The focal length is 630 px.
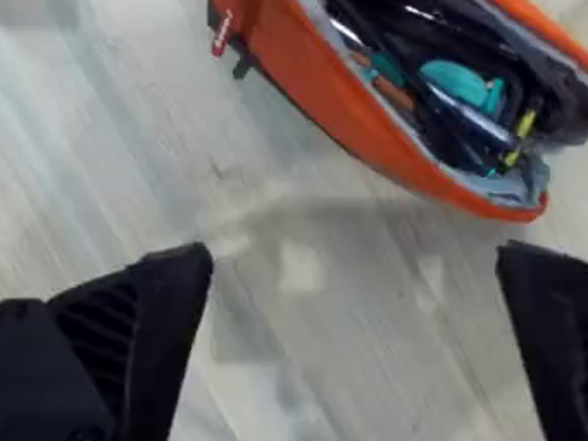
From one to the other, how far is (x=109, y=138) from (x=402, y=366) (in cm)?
22.8

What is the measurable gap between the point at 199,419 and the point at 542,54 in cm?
29.5

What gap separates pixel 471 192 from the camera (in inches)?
11.88

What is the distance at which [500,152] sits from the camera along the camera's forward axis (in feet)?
1.154

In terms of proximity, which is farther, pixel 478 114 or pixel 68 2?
pixel 68 2

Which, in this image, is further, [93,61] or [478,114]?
[93,61]

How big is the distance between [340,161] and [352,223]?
0.128 feet

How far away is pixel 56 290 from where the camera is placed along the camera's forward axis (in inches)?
15.65

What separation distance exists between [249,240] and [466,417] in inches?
7.07

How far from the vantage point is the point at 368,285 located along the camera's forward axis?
0.392 m

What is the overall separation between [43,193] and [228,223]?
0.110 m

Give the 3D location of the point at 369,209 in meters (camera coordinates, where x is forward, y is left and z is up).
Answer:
(0.388, -0.047, 0.007)

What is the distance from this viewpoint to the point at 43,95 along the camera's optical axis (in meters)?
0.386

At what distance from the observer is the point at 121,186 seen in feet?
1.280

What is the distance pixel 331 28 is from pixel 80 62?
17.0 centimetres

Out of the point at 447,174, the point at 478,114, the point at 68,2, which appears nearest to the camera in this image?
the point at 447,174

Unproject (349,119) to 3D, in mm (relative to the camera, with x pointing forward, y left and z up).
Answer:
(315, -28, 51)

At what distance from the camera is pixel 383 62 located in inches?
13.38

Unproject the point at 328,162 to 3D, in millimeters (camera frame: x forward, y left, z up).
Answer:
(386, -22, 35)

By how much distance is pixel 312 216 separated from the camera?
0.389 metres

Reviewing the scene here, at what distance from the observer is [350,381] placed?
398mm

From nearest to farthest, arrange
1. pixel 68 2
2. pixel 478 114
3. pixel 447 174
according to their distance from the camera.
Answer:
pixel 447 174
pixel 478 114
pixel 68 2

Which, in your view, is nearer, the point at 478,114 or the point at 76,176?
the point at 478,114
